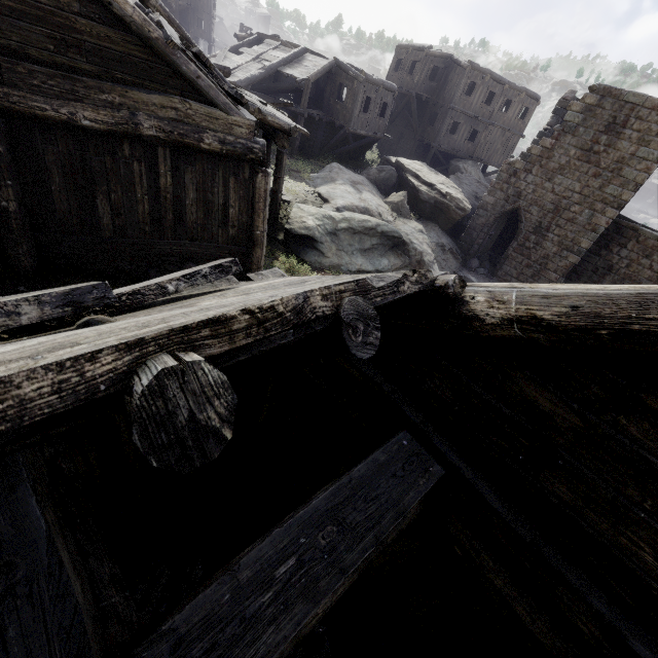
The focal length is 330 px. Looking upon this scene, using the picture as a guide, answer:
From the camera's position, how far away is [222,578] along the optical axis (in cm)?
149

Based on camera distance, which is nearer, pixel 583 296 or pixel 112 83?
pixel 583 296

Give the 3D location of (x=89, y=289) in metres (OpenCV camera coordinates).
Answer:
(-1.13, -0.19, 1.56)

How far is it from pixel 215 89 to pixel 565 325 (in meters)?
7.61

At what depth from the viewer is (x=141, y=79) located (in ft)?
19.8

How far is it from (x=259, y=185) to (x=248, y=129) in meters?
1.15

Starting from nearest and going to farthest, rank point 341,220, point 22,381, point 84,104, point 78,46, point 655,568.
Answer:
point 22,381, point 655,568, point 78,46, point 84,104, point 341,220

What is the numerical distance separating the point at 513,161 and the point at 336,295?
20.9m

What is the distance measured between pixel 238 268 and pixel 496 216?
19.9 m

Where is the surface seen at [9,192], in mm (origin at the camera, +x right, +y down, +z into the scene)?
(-5822, -2484, 6000)

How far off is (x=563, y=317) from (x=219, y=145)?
24.3 ft

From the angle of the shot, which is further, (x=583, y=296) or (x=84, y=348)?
(x=583, y=296)

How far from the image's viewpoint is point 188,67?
6.11m

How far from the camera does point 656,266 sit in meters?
16.1

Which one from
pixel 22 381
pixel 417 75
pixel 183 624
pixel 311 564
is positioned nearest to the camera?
pixel 22 381

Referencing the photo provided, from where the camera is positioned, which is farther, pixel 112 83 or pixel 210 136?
pixel 210 136

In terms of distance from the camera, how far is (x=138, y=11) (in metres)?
5.43

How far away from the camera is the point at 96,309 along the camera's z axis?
6.70 ft

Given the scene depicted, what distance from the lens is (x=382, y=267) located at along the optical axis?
15.0 metres

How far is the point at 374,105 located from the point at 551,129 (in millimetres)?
10979

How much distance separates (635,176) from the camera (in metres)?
14.9

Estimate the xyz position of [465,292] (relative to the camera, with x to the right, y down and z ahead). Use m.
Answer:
(0.87, -0.23, 2.11)

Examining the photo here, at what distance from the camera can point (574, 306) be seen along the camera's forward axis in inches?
67.1
